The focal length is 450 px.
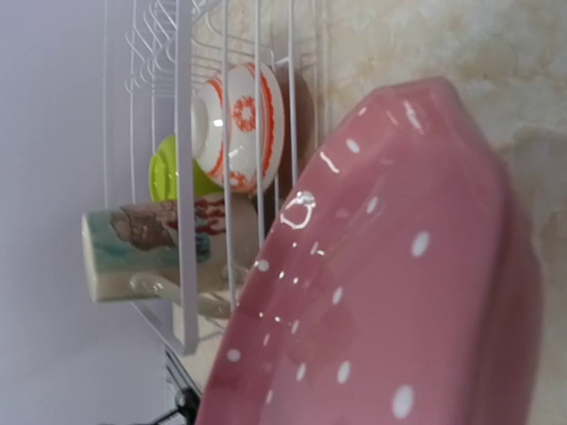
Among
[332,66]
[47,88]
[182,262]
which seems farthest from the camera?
[47,88]

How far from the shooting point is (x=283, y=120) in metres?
0.335

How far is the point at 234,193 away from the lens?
1.260 feet

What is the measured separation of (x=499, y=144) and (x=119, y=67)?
581 millimetres

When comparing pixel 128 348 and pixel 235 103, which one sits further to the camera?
pixel 128 348

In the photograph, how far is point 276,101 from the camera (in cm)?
33.5

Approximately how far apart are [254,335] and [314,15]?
25.0 centimetres

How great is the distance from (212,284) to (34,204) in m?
0.394

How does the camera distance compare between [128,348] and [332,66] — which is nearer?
[332,66]

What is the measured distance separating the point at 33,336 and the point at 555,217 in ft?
2.296

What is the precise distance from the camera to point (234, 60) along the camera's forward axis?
1.533 ft

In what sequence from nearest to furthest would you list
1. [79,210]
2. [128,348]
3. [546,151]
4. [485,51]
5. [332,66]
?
[546,151], [485,51], [332,66], [79,210], [128,348]

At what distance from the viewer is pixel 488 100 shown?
0.214 metres

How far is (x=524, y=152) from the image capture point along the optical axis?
0.199 m

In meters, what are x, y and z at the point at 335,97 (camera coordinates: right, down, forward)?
(0.041, -0.084, 0.324)

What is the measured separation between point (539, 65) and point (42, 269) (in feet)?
2.183

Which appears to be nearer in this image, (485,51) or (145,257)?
(485,51)

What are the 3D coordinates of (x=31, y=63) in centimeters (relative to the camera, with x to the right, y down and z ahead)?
(-34.9, -21.1, 57.3)

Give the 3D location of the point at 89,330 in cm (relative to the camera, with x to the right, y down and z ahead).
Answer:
(-30.4, 19.0, 68.3)

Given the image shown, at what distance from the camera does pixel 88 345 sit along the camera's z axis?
26.98 inches

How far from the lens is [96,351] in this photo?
2.276 ft

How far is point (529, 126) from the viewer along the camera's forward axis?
0.196 m

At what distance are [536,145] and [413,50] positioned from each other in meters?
0.099
